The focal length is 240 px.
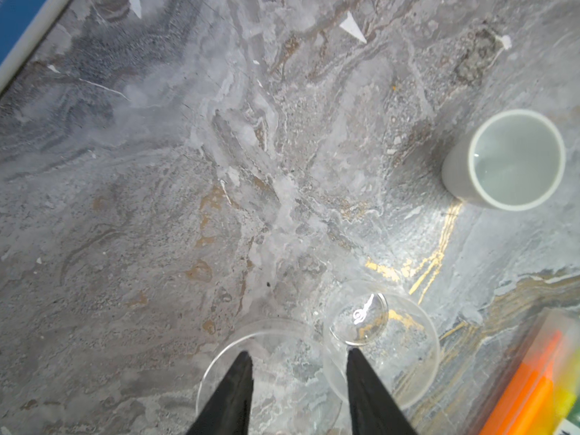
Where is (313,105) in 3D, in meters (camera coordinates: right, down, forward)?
(0.014, -0.064, 0.151)

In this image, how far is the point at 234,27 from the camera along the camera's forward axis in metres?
0.152

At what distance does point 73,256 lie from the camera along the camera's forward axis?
15.9 cm

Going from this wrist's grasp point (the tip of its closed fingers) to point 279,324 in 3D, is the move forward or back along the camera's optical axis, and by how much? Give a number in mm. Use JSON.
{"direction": "forward", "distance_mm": 62}

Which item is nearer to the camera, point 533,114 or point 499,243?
point 533,114

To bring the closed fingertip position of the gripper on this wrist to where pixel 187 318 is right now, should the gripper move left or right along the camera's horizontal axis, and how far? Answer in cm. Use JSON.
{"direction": "left", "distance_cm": 6.8}

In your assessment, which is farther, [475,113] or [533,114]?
[475,113]

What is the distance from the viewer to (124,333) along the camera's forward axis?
15.8cm

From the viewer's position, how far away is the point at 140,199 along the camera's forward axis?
156 mm

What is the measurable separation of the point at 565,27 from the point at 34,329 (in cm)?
37.6

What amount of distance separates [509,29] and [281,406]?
0.859 ft

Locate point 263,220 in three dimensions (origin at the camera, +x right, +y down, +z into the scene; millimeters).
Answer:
(-16, 2, 154)

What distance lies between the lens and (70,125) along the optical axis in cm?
15.7

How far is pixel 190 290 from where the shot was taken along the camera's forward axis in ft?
0.513

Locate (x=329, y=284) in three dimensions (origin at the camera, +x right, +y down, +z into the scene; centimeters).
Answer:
(2.5, 4.0, 15.3)

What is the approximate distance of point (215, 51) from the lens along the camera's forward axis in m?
0.153

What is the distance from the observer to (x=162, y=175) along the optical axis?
0.510ft

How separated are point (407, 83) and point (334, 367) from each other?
6.82 inches

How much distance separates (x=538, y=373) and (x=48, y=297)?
0.305 m

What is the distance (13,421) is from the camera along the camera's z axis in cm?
16.2

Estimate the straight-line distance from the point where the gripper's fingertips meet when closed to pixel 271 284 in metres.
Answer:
0.065

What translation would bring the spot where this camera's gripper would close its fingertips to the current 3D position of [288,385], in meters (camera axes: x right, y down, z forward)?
(-0.003, 0.049, 0.062)

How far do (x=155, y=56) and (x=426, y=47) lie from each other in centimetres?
16.5

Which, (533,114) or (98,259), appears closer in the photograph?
(533,114)

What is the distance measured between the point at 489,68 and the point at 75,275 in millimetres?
285
